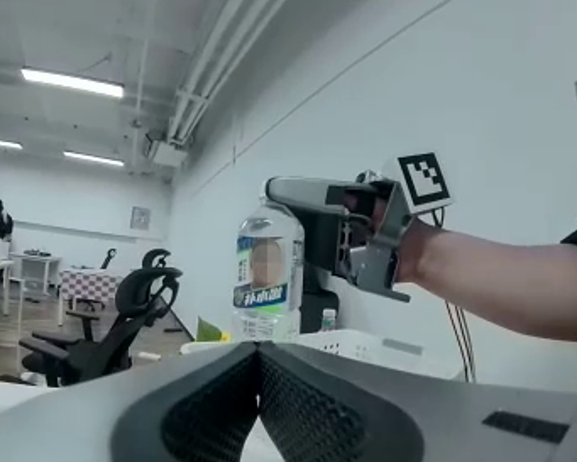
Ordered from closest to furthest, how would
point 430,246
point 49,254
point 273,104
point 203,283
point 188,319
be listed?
point 430,246, point 273,104, point 203,283, point 188,319, point 49,254

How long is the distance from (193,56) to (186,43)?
11.16 inches

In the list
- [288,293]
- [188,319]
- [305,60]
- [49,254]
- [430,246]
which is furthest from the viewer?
[49,254]

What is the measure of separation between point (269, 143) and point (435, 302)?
63.17 inches

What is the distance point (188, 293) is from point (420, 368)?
11.963 ft

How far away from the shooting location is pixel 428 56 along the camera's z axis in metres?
0.882

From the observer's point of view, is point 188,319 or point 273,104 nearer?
point 273,104

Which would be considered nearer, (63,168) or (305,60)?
(305,60)

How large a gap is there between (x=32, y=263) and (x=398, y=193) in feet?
22.309

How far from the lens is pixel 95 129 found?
13.530 feet

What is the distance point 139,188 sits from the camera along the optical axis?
5.388 meters

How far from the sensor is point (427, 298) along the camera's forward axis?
860 millimetres

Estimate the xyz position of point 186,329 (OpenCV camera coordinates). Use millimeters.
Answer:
(-1452, 1457, 3441)

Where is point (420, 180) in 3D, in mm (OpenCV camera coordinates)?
(132, -49, 242)

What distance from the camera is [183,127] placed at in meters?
3.107

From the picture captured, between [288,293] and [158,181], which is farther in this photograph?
[158,181]

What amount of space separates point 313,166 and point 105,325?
367.4 cm

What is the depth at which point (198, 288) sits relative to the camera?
314.0cm

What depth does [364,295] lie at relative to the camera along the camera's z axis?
108.5 cm

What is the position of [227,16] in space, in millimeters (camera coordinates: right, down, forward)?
(-392, -1527, 1439)

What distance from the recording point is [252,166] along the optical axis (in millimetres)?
2168

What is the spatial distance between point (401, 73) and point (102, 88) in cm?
291.3

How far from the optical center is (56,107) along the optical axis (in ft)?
10.599
